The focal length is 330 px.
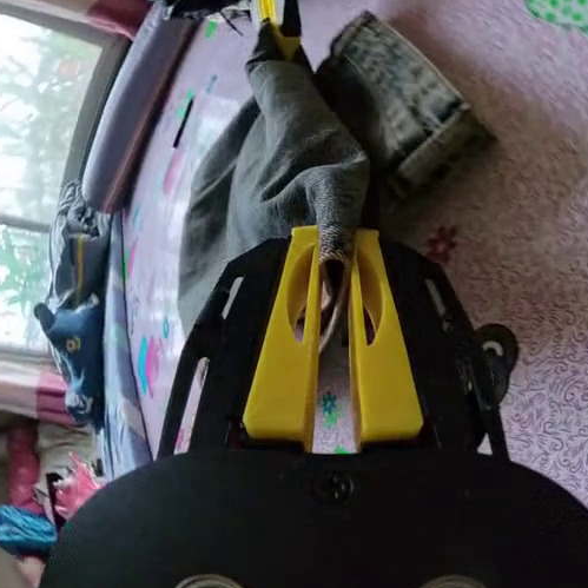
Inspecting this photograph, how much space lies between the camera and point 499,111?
0.174 m

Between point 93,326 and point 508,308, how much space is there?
5.226ft

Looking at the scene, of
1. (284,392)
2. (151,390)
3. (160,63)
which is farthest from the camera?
(160,63)

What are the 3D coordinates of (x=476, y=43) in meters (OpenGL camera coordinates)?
(0.139, 0.194, -0.182)

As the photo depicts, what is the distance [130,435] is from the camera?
0.879 meters

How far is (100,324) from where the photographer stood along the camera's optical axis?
1407mm

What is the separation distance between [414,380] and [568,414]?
5.79 inches

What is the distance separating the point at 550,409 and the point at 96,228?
5.925 feet

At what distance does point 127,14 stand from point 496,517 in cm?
198.2

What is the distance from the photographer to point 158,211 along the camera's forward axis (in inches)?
36.26

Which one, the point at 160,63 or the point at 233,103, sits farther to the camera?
the point at 160,63

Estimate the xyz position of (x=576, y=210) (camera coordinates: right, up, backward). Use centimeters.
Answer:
(15.8, 4.1, -13.7)

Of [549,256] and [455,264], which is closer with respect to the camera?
[549,256]

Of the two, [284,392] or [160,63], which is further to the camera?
[160,63]

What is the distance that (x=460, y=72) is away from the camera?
0.198 metres

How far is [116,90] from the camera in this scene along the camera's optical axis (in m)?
1.240

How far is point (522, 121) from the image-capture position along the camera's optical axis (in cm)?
16.1

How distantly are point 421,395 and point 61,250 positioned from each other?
1735 millimetres

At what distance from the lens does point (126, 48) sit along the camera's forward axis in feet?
5.066

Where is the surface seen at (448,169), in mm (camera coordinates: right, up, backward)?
(106, 84, -200)

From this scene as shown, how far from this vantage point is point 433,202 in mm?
220

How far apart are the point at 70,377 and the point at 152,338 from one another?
89.3 centimetres

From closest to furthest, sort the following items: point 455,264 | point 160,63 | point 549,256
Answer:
point 549,256
point 455,264
point 160,63
